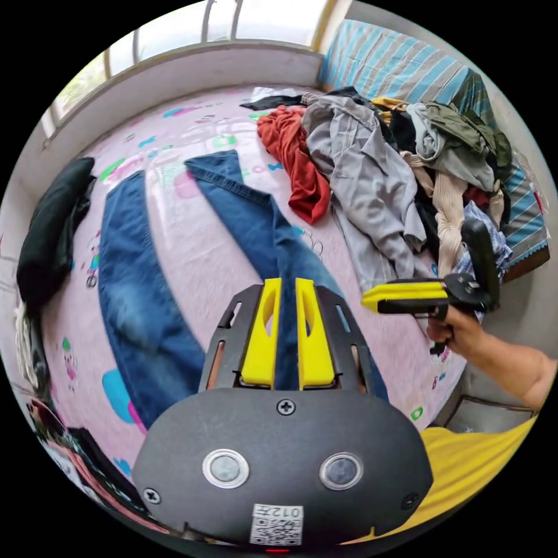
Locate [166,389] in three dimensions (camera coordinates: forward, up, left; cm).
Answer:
(20.8, -18.3, 19.8)

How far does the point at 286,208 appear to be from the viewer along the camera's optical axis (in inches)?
14.07

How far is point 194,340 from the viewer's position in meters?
0.243

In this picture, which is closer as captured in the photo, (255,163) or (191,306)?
(191,306)

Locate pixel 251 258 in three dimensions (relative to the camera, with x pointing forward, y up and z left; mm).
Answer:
(300, 48, 54)

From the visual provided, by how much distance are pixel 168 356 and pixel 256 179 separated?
434 millimetres

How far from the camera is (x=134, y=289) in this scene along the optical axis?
24.5 centimetres

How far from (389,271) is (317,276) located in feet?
0.655

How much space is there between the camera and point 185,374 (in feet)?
0.698

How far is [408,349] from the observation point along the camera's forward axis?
1.020 feet

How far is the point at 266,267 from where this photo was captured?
29.6cm

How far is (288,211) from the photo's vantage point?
356 mm

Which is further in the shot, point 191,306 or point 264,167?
point 264,167

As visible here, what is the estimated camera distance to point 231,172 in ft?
1.177

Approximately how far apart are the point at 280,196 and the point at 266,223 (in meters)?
0.109

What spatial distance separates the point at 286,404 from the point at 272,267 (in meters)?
0.257

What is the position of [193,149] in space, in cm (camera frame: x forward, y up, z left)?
(38.6, 44.5, 28.7)

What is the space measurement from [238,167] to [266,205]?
18.5cm

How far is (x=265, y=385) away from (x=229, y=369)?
1.7 cm

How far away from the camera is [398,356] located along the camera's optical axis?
0.303m
